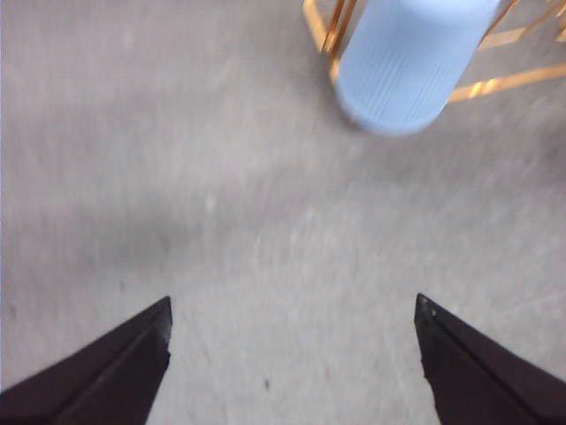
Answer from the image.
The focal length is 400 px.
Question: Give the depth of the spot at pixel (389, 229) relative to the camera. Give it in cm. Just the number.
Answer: 31.9

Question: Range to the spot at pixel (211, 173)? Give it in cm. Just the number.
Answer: 31.4

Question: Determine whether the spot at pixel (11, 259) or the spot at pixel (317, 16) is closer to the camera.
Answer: spot at pixel (11, 259)

